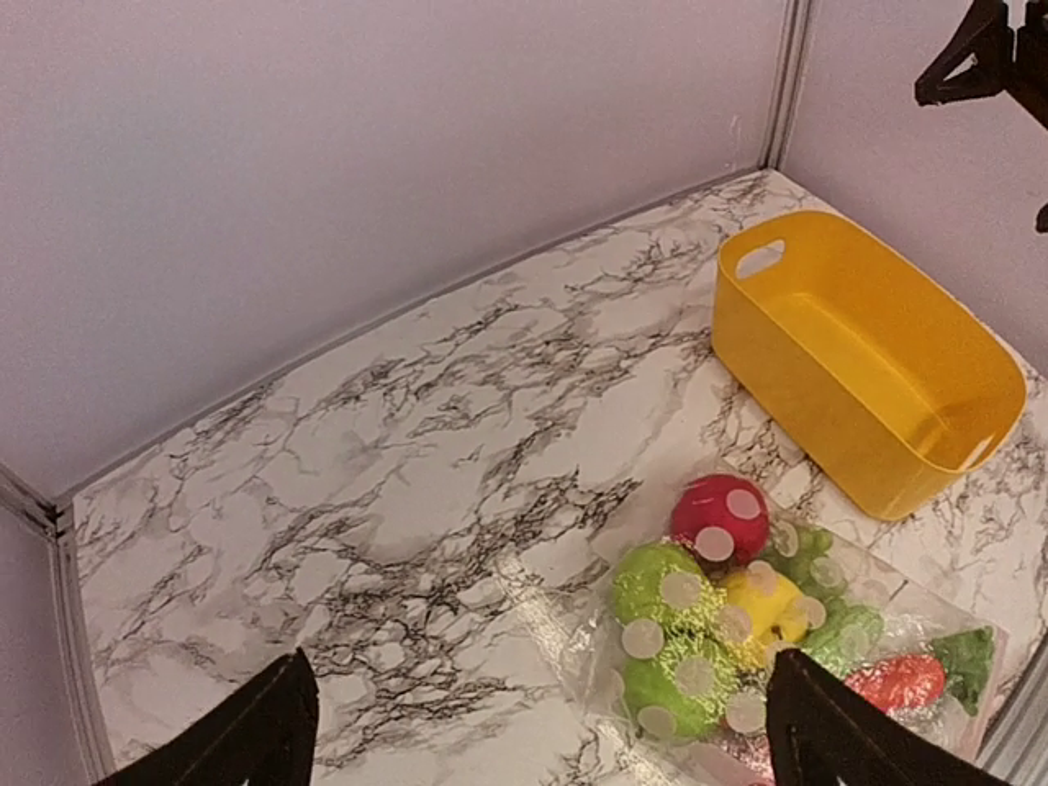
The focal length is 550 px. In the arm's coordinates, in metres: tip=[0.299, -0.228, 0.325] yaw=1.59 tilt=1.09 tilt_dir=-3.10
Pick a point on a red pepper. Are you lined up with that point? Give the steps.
Red pepper: pixel (907, 680)
Where the gripper would land if lowered vertically: (559, 749)
Offset right in the image ≈ 0.248 m
Offset up in the image ≈ 0.010 m
Image right, in the arm's axes = (cos(yaw), sin(yaw)) = (cos(1.59), sin(1.59)) = (-0.019, 1.000)
Image up, in the arm's axes = (-sin(yaw), cos(yaw)) = (-1.000, -0.019)
Move = offset right × image right + offset up × image up = 0.248 × (-0.019, 1.000) + 0.010 × (-1.000, -0.019) = (-0.015, 0.248) m
New position = tip + move = (0.299, -0.228) + (-0.015, 0.248) = (0.284, 0.020) m
Distance to move = √((-0.015)² + 0.248²) = 0.248 m
Lined up (within 0.02 m)? 0.248 ≥ 0.02, so no
